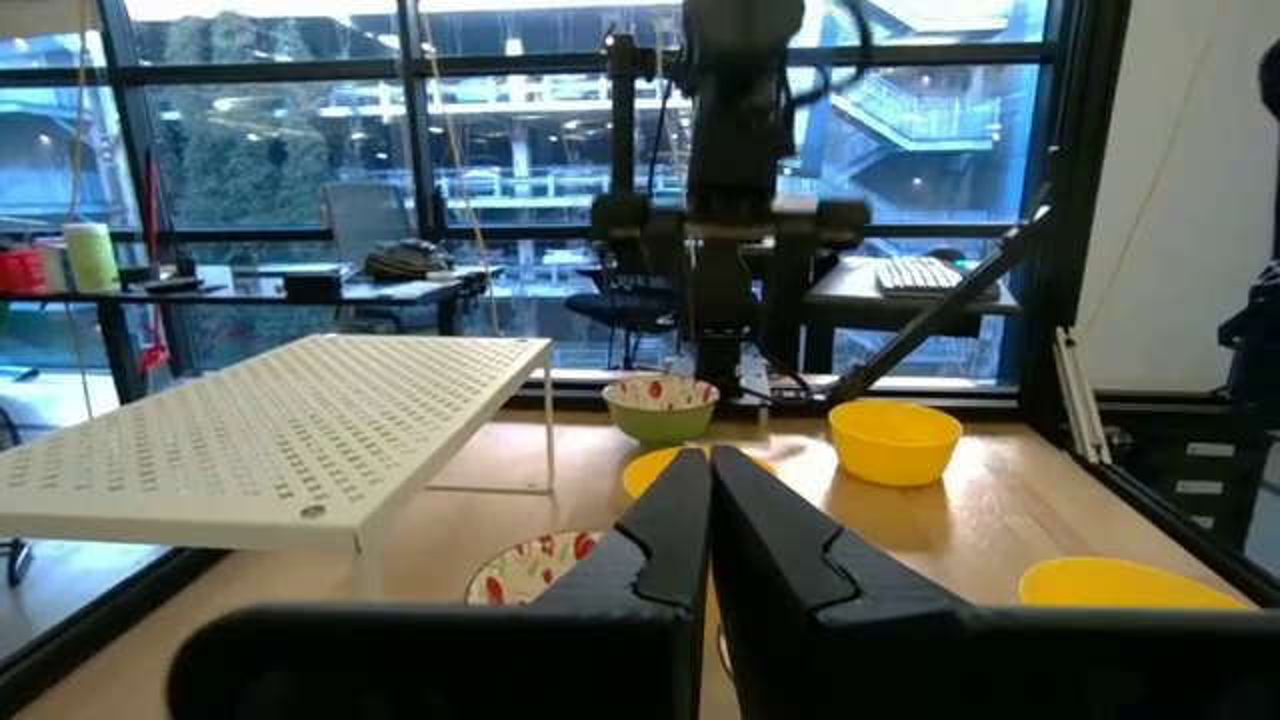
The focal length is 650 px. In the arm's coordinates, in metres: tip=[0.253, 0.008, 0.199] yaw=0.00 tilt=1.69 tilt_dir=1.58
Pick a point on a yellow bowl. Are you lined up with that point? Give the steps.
Yellow bowl: at (1069, 581)
Spot straight below the gripper: below the picture
Offset right in the picture ≈ 0.241 m
Offset up in the picture ≈ 0.240 m
Picture right, in the arm's axes = (cos(yaw), sin(yaw)) = (cos(0.00), sin(0.00)) = (1.000, 0.000)
Picture up, in the arm's axes = (-sin(yaw), cos(yaw)) = (0.000, 1.000)
Move = offset right × picture right + offset up × picture up = 0.241 × (1.000, 0.000) + 0.240 × (0.000, 1.000) = (0.241, 0.240) m
Target = tip + move = (0.253, 0.008) + (0.241, 0.240) = (0.494, 0.248) m
Length of the move = √(0.241² + 0.240²) = 0.340 m
Lined up (within 0.02 m)? 0.340 ≥ 0.02, so no
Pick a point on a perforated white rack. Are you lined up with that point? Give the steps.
Perforated white rack: at (273, 459)
Spot straight below the gripper: below the picture
Offset right in the picture ≈ -0.190 m
Offset up in the picture ≈ 0.188 m
Picture right, in the arm's axes = (cos(yaw), sin(yaw)) = (cos(0.00), sin(0.00)) = (1.000, 0.000)
Picture up, in the arm's axes = (-sin(yaw), cos(yaw)) = (0.000, 1.000)
Move = offset right × picture right + offset up × picture up = -0.190 × (1.000, 0.000) + 0.188 × (0.000, 1.000) = (-0.190, 0.188) m
Target = tip + move = (0.253, 0.008) + (-0.190, 0.188) = (0.063, 0.196) m
Length of the move = √((-0.190)² + 0.188²) = 0.267 m
Lined up (within 0.02 m)? 0.267 ≥ 0.02, so no
